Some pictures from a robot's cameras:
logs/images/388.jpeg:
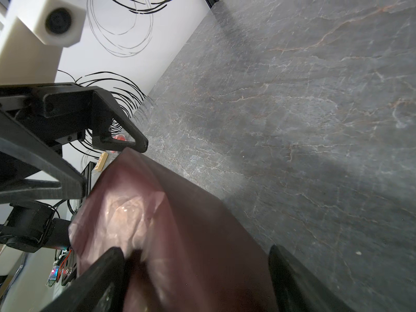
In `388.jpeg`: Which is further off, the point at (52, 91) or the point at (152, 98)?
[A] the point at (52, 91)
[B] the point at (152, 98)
B
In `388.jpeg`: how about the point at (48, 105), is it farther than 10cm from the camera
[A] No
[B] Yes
B
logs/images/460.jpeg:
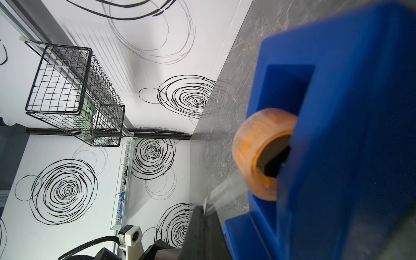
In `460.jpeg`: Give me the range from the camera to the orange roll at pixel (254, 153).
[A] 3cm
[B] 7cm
B
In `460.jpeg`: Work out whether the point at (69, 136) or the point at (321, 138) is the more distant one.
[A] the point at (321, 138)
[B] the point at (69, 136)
B
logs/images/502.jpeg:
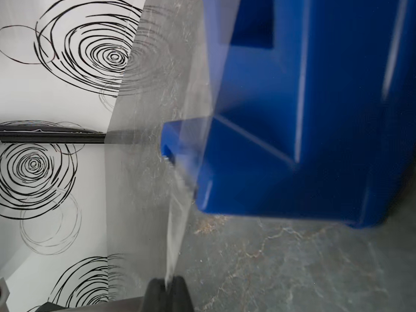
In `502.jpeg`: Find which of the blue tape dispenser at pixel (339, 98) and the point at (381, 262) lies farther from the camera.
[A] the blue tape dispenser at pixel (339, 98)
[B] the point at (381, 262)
B
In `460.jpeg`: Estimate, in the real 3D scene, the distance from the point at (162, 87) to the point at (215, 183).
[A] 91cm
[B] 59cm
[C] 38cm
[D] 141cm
C
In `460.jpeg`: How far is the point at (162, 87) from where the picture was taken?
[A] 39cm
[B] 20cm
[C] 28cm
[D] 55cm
D
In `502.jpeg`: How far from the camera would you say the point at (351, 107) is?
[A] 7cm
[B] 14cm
A
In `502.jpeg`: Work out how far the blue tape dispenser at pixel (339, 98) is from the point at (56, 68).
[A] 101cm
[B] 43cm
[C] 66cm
C
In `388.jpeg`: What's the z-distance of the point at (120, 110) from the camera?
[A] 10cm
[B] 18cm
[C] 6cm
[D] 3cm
B
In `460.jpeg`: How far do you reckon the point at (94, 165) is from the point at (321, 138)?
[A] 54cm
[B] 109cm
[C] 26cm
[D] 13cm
B
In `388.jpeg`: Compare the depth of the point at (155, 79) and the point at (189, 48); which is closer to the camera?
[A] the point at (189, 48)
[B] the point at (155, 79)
A
